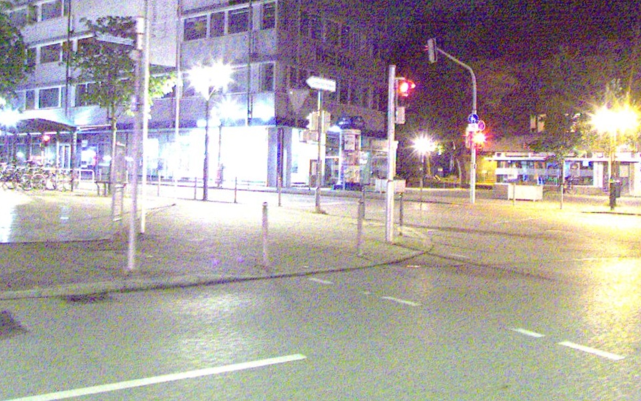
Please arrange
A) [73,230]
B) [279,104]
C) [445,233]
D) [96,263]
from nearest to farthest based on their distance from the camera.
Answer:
1. [96,263]
2. [73,230]
3. [445,233]
4. [279,104]

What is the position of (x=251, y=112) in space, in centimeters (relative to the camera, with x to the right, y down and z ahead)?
(-410, -499, 3813)

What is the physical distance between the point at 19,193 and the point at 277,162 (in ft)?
70.3

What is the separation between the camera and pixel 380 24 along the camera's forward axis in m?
48.0

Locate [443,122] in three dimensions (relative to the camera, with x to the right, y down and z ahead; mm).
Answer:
(8618, -5481, 48791)

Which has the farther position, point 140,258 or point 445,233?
point 445,233

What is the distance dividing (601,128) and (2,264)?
2877 centimetres

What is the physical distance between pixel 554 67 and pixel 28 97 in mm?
42565

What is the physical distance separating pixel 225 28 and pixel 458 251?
3290 centimetres

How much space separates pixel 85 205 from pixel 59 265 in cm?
865

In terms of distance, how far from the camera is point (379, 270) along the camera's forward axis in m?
9.42

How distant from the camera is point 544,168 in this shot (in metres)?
56.0

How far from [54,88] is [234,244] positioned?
4903 cm

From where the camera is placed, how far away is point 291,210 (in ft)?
60.1

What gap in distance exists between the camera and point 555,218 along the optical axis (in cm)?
2082

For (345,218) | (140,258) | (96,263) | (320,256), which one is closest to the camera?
(96,263)

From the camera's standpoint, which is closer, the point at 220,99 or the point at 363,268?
the point at 363,268

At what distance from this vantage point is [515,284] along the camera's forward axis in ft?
28.9

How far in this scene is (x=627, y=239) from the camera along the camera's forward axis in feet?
50.5

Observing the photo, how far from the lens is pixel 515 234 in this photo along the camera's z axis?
15472 millimetres

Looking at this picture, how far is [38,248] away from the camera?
353 inches

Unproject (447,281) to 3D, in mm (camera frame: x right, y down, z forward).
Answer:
(1552, 964, 8701)
